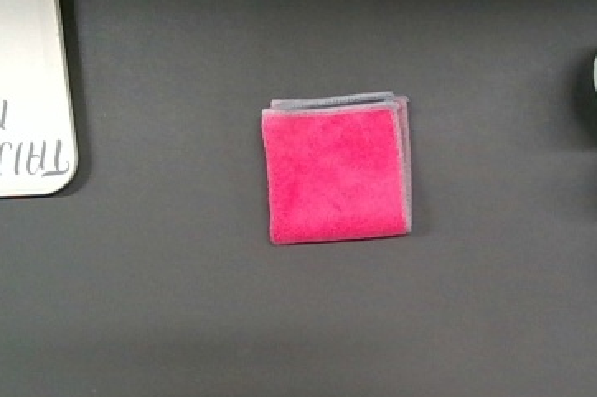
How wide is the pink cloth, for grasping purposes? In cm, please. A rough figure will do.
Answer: Width-wise, the pink cloth comes in at 12 cm.
